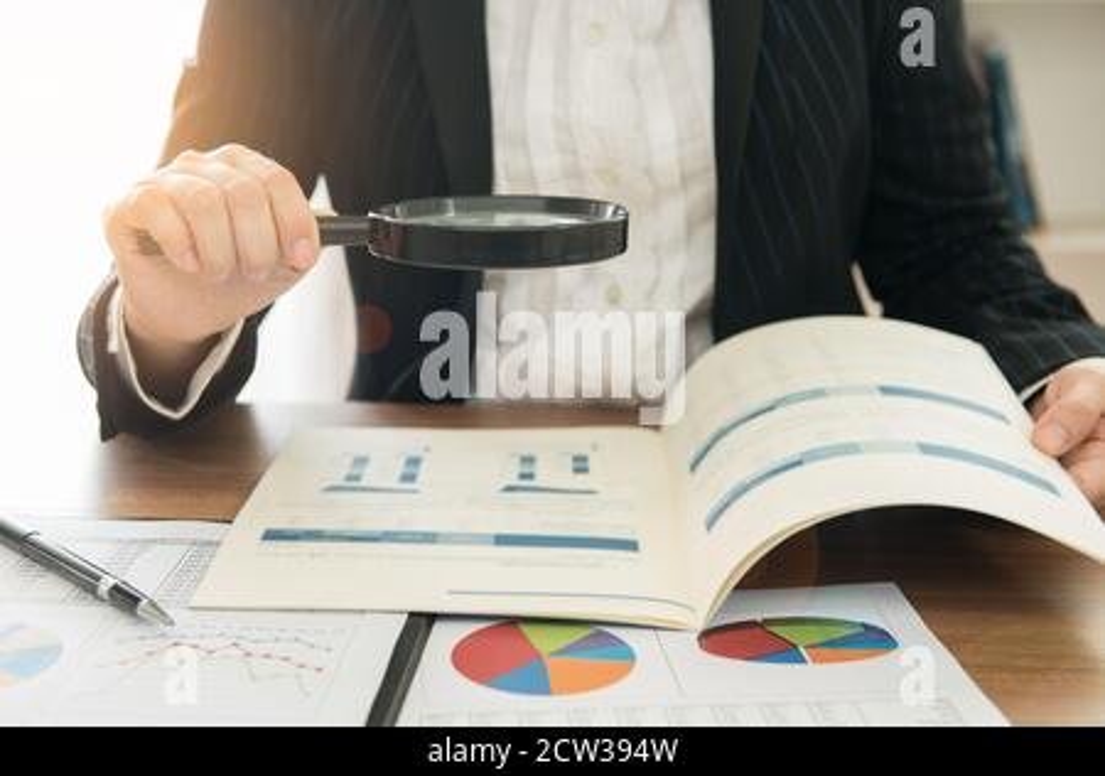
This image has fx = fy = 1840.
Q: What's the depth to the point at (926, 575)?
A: 0.787 metres.
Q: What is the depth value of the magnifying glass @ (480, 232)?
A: 0.817 metres.
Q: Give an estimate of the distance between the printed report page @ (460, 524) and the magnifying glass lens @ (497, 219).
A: 0.145 metres.
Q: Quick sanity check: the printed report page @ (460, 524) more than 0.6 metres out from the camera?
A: Yes.
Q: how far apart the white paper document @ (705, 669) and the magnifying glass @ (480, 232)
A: 0.230 metres.
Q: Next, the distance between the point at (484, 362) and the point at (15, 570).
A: 0.407 metres.
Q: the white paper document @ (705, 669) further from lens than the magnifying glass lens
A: No.
